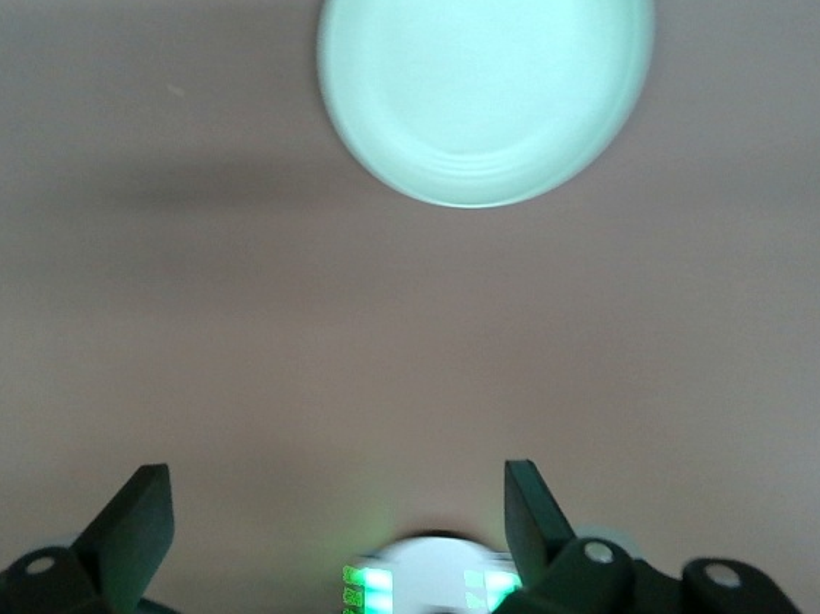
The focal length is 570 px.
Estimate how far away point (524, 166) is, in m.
0.445
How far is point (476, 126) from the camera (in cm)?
43.7
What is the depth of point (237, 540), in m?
0.681
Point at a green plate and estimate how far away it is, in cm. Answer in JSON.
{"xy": [485, 53], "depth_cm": 41.2}
